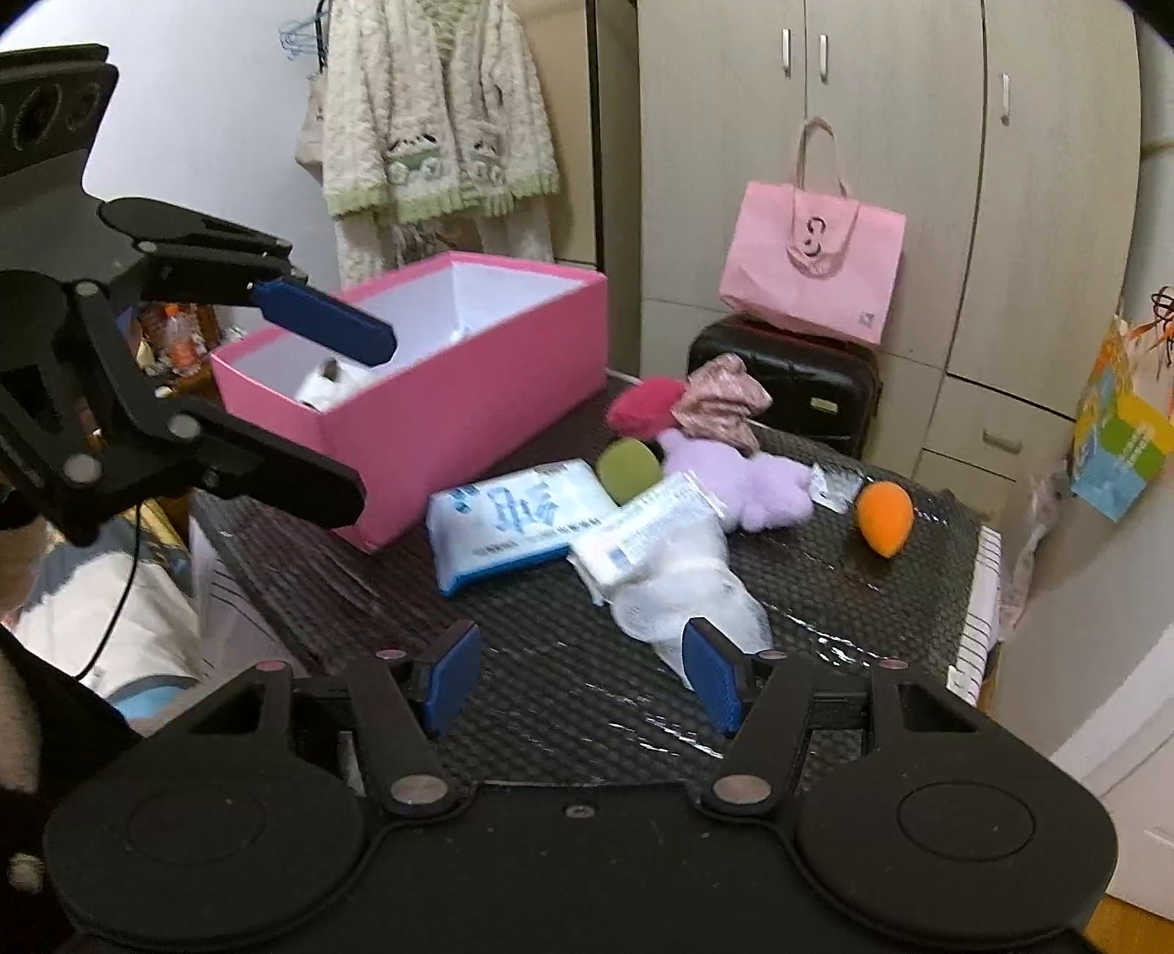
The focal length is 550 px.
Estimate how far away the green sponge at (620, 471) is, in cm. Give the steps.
Actual span ≈ 4.0 cm
Endpoints: (601, 484), (652, 451)
Span in the image = √((652 - 601)² + (484 - 451)²) = 61 px
Distance from the camera = focal length · actual span / span in the image = 550 · 4.0 / 61 = 36.1 cm
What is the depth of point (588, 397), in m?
0.49
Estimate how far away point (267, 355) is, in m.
0.41
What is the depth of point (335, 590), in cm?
31.9
